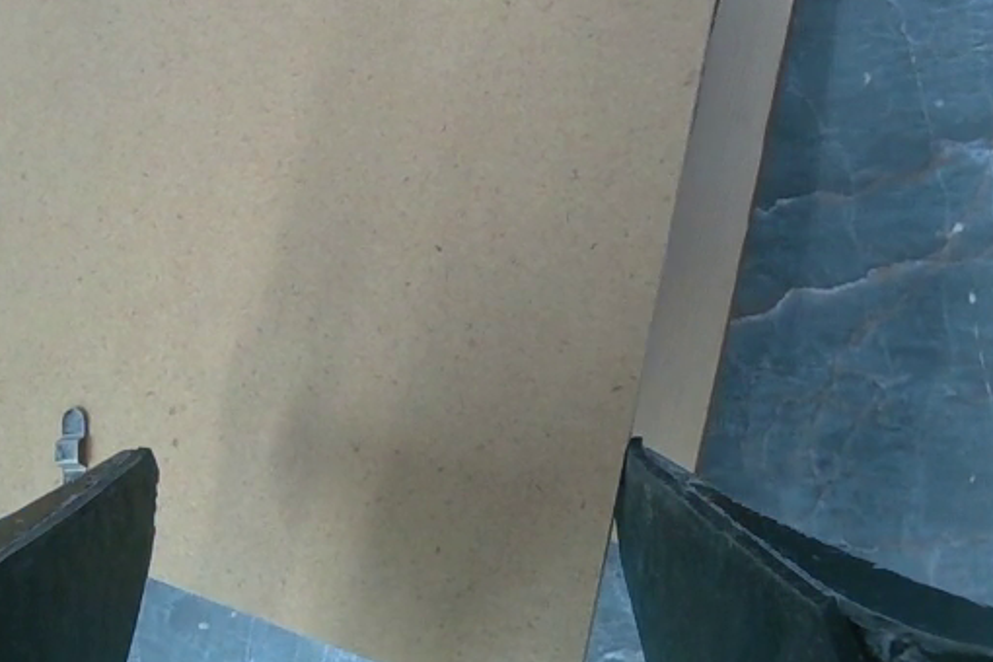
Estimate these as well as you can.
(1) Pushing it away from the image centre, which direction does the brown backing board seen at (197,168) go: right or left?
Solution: left
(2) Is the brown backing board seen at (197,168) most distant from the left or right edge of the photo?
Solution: right
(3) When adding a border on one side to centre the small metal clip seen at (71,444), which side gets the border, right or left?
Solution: left
